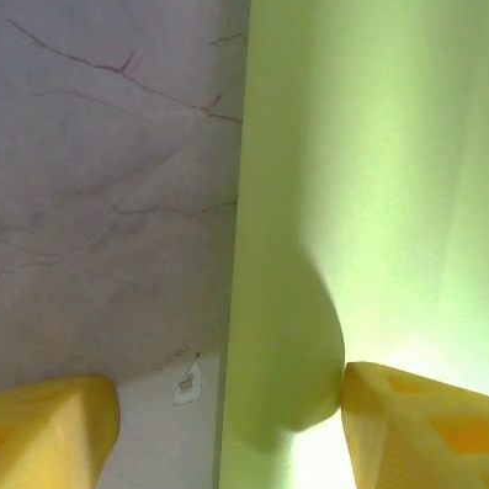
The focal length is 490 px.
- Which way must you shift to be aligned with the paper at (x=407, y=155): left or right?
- Measured against the claw, the paper at (x=407, y=155) lies right.
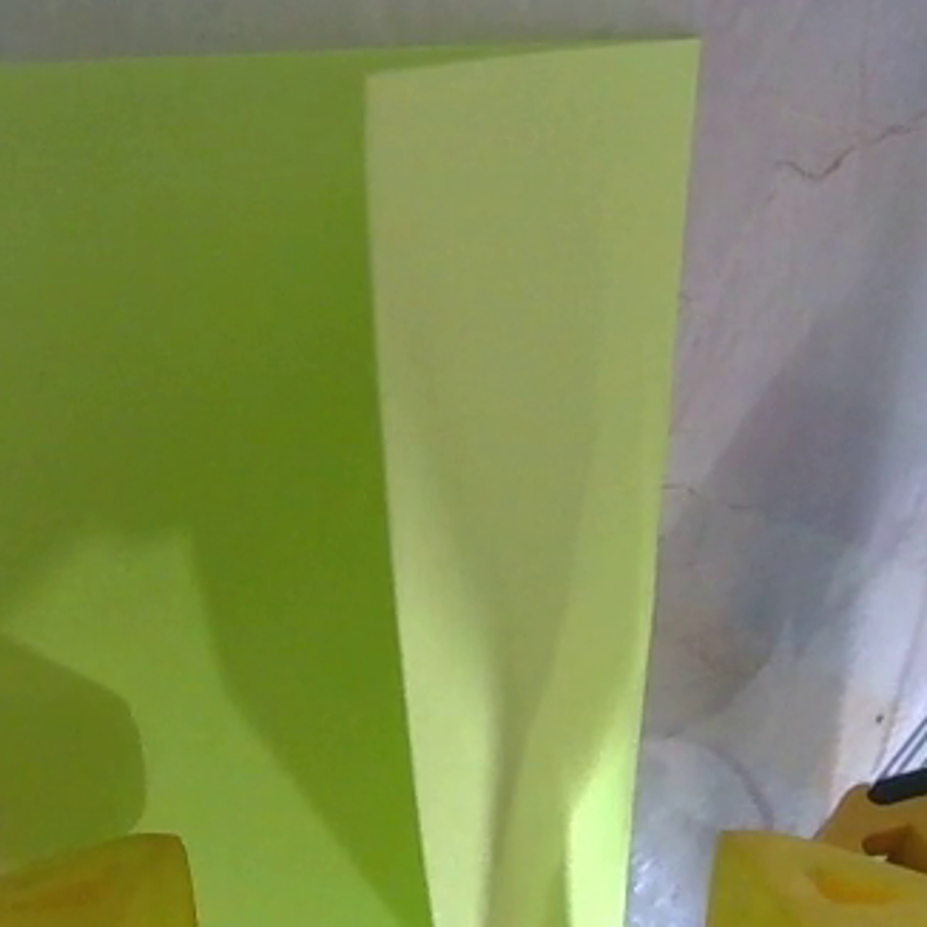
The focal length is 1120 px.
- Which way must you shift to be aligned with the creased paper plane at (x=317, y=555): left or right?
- Measured against the claw, the creased paper plane at (x=317, y=555) lies left.
